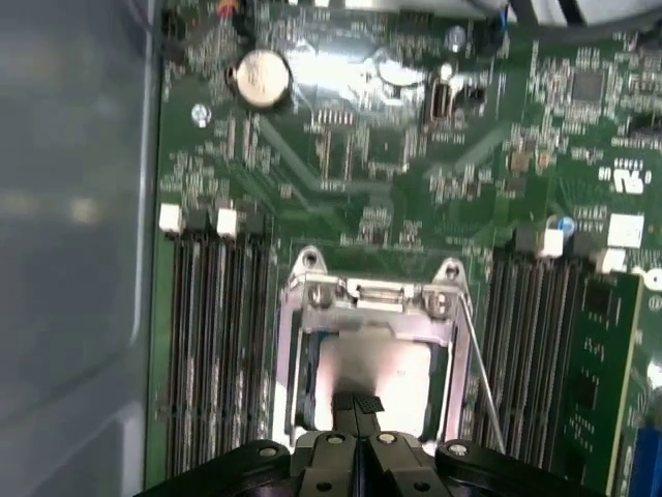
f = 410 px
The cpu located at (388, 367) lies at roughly 0.159 metres from the camera.
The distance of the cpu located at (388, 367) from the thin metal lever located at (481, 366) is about 0.039 metres.
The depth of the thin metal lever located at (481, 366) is 0.165 metres.
